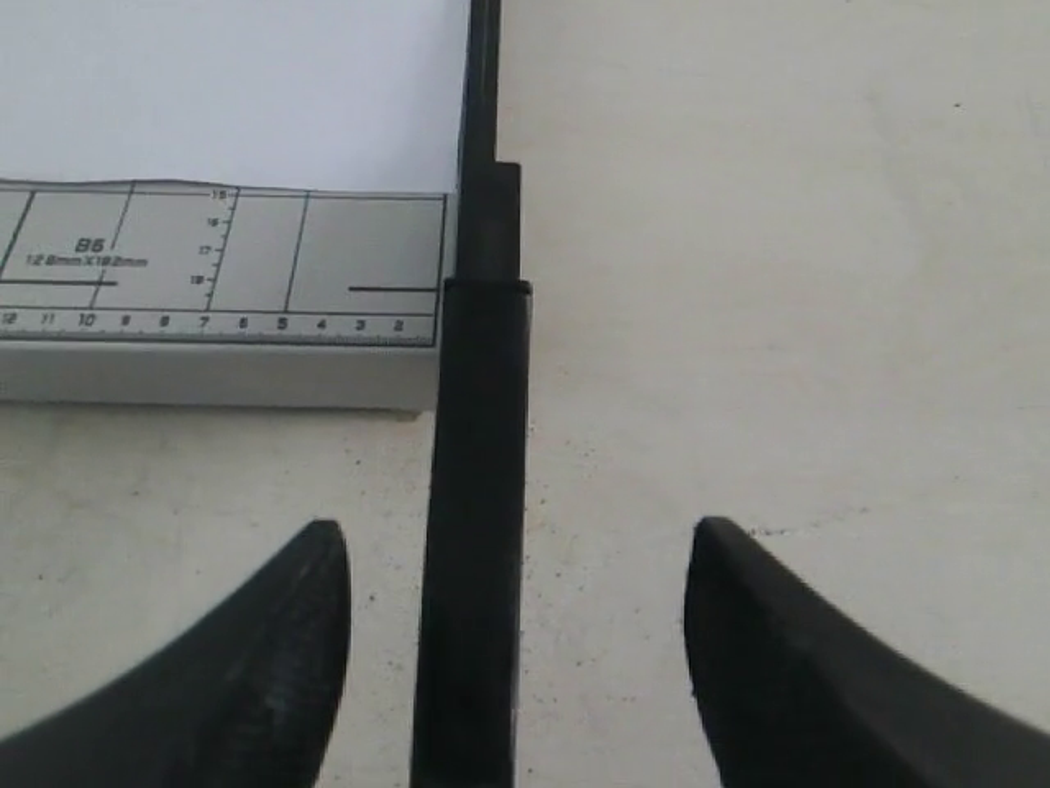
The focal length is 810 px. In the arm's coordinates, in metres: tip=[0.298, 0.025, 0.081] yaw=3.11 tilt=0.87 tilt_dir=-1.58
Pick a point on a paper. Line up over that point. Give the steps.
Paper: pixel (283, 94)
Where the gripper would land: (519, 574)
Offset right in the image ~ -0.076 m
Offset up in the image ~ 0.166 m
Image right, in the arm's axes = (cos(yaw), sin(yaw)) = (cos(3.11), sin(3.11)) = (-1.000, 0.032)
Image up, in the arm's axes = (-sin(yaw), cos(yaw)) = (-0.032, -1.000)
Move = offset right * image right + offset up * image up = -0.076 * (-1.000, 0.032) + 0.166 * (-0.032, -1.000) = (0.071, -0.168) m
New position = tip + move = (0.298, 0.025) + (0.071, -0.168) = (0.369, -0.143) m
Length of the move = sqrt(0.071**2 + (-0.168)**2) = 0.182 m
Already lined up (within 0.02 m)? 0.182 >= 0.02, so no
